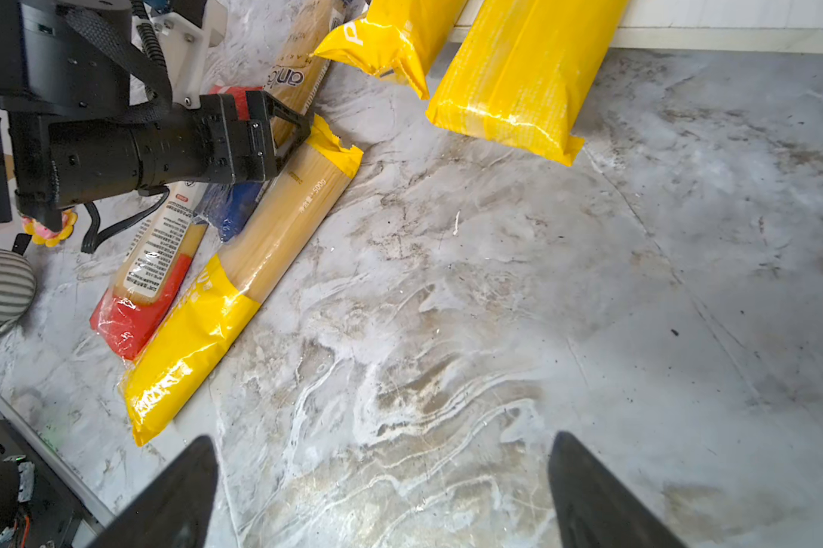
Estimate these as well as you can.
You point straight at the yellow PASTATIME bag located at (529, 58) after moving 8.4 cm right and 6.4 cm up.
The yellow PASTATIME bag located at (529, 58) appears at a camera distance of 22.2 cm.
